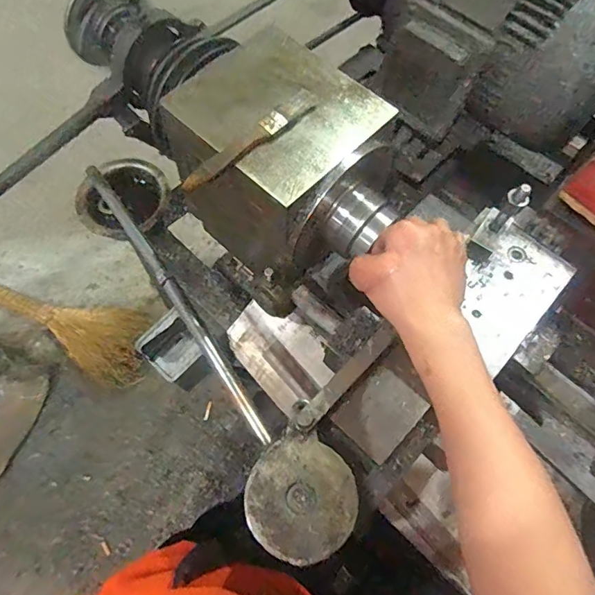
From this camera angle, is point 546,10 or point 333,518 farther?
point 546,10

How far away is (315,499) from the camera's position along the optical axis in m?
0.423

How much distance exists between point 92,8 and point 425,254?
0.511 m

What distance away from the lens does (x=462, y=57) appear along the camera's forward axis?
0.547 m

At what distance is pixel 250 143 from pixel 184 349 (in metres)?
0.383

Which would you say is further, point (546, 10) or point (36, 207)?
point (36, 207)

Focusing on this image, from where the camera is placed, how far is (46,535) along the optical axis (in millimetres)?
1187

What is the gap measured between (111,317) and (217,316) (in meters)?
0.840

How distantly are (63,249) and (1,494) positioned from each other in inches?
29.43

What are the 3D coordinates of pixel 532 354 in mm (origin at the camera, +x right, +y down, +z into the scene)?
(256, 61, 520)

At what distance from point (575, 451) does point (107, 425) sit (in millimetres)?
1160

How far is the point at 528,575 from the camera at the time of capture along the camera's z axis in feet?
0.892

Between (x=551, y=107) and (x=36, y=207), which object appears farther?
(x=36, y=207)

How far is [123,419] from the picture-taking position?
1.314 meters

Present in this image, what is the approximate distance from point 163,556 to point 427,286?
442 millimetres

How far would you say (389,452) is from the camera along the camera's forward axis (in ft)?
1.502

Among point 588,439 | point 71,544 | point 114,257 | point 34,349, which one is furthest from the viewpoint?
point 114,257

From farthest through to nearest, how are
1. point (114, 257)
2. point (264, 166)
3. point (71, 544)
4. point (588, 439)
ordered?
1. point (114, 257)
2. point (71, 544)
3. point (588, 439)
4. point (264, 166)

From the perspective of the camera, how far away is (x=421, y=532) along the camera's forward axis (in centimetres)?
56.5

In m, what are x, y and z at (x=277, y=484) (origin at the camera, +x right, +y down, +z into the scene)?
(-0.018, 0.170, 0.430)

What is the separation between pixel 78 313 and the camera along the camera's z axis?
139.0 cm

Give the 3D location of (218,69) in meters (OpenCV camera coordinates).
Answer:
(-0.079, -0.226, 0.458)

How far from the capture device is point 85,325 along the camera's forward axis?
137.1cm
